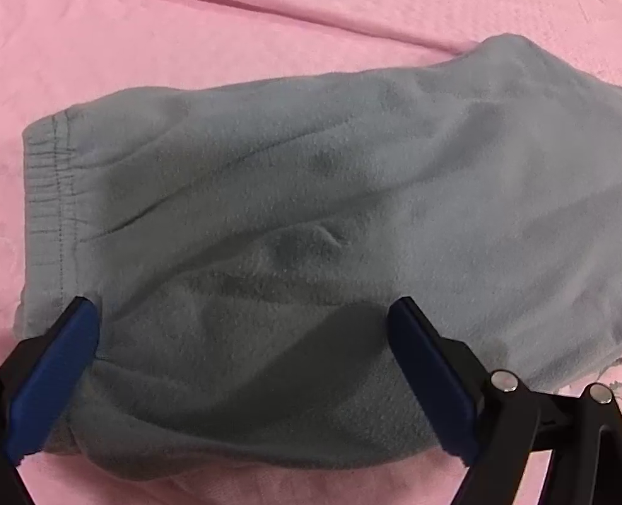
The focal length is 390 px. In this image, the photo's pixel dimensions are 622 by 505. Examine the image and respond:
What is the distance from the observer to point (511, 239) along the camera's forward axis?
0.134 m

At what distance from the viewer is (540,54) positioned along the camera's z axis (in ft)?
0.561

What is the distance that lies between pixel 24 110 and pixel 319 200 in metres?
0.144

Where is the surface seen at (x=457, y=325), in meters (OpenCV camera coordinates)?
(0.049, 0.025, 0.122)

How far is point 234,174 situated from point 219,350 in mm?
55

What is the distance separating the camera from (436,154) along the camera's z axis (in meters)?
0.137

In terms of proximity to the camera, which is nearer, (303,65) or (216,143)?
(216,143)

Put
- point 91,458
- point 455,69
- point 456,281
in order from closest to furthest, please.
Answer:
point 91,458, point 456,281, point 455,69

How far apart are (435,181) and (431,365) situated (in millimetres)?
69

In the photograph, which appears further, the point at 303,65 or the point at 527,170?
the point at 303,65

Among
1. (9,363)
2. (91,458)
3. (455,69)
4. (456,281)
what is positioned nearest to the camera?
(9,363)

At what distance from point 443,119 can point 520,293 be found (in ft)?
0.240

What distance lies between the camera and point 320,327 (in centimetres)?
11.4

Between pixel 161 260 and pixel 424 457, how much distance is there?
0.351ft

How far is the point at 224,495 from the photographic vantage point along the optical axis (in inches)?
3.93

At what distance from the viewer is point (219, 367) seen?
0.107m

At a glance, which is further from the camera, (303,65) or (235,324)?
(303,65)

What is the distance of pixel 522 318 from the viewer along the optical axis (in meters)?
0.127

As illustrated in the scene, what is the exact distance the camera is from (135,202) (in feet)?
0.370

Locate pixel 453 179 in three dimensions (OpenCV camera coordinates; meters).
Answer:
(0.053, -0.025, 0.135)

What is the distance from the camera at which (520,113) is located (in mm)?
153

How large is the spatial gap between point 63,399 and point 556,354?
6.38 inches

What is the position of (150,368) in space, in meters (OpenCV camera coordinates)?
(-0.046, 0.036, 0.104)
